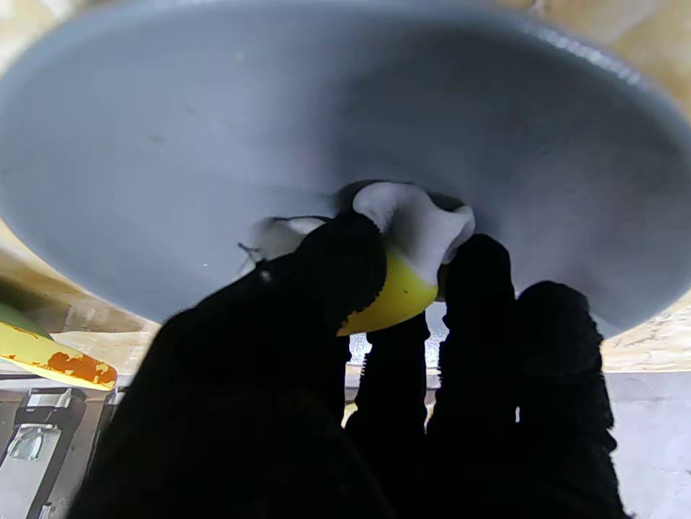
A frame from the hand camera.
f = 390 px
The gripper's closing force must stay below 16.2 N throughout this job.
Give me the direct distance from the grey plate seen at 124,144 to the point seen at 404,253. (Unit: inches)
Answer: Roughly 2.8 inches
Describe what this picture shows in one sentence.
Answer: Black gripper fingers hold a white and yellow object against a large grey dish on a wood-patterned surface.
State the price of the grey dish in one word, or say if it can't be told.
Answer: Unknown
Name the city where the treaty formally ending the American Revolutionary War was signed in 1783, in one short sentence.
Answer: The treaty was signed in Paris.
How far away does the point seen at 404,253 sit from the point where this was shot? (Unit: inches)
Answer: Roughly 4.5 inches
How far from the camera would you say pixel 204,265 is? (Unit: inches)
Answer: Roughly 5.3 inches
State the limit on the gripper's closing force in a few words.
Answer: Below 16.2 N
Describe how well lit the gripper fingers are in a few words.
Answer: Very dark, almost silhouetted
